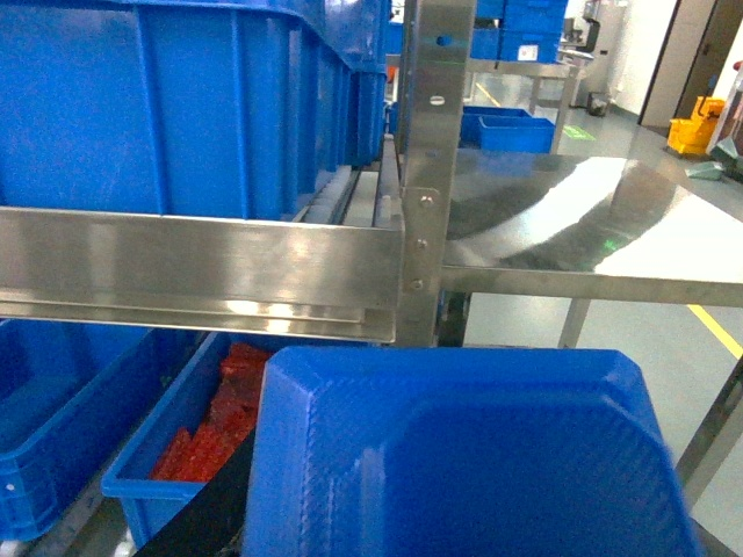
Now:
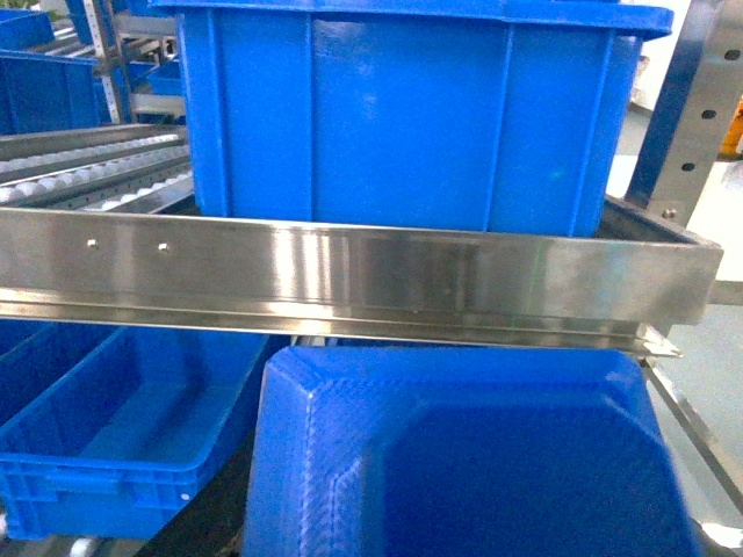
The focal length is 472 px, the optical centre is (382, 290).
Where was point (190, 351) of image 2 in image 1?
[79, 345]
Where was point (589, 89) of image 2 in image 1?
[231, 71]
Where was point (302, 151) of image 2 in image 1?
out of view
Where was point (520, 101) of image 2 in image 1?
[168, 83]
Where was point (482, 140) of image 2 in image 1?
[141, 122]
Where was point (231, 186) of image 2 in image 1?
out of view
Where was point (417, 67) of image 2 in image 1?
[58, 49]
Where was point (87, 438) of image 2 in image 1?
out of view
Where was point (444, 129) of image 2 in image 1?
[101, 111]
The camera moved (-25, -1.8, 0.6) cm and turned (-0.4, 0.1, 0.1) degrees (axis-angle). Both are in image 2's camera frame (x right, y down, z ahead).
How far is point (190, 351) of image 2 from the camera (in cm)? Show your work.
Same point in image 1: (79, 345)
Lens distortion: small
With the camera's turn undone = (79, 345) rotated by (0.4, -0.1, -0.1) degrees = (78, 342)
Shift in x = 78 − 190 = -112 px
Pixels from centre = 78 − 382 = -304 px
Depth = (focal length × move right − pixels from centre × move ahead) / shift = (472 × (-25) − (-304) × 0.6) / (-112) = (-11800 − (-182.4)) / (-112) = -11617.6 / (-112) = 103.7 cm
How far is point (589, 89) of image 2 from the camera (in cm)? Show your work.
Same point in image 1: (231, 71)
Lens distortion: small
With the camera's turn undone = (231, 71) rotated by (0.4, -0.1, -0.1) degrees = (229, 67)
Shift in x = 229 − 589 = -360 px
Pixels from centre = 229 − 382 = -153 px
Depth = (focal length × move right − pixels from centre × move ahead) / shift = (472 × (-25) − (-153) × 0.6) / (-360) = (-11800 − (-91.8)) / (-360) = -11708.2 / (-360) = 32.5 cm
